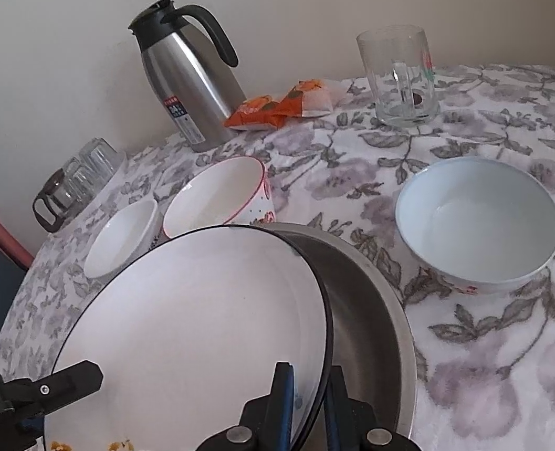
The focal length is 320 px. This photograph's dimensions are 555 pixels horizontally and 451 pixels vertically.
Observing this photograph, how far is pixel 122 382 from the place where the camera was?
0.565ft

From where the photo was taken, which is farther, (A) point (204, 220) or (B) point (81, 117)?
(B) point (81, 117)

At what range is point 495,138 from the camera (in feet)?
0.941

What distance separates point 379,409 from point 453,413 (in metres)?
0.067

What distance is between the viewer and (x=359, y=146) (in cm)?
36.0

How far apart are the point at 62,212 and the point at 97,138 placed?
0.199m

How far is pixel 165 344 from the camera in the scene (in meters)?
0.184

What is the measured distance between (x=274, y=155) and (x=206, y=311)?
282 millimetres

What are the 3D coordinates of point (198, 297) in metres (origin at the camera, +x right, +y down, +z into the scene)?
(-0.049, 0.043, 0.191)

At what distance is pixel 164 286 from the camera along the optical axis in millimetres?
203

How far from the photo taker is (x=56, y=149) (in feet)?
2.649

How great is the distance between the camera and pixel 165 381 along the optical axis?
0.168 metres

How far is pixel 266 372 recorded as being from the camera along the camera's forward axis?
137mm

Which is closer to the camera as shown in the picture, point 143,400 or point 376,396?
point 376,396

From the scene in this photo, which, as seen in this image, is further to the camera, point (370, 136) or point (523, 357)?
point (370, 136)

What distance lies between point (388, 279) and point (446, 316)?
5.4 centimetres

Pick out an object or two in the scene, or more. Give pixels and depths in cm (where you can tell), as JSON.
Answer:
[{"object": "glass mug", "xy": [403, 76]}, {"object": "pale blue bowl", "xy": [477, 228], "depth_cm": 20.4}, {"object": "steel thermos jug", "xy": [188, 71], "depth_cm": 45.2}, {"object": "steel basin", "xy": [382, 365], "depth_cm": 14.0}]

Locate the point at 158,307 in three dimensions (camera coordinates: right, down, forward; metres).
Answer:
(-0.080, 0.052, 0.200)
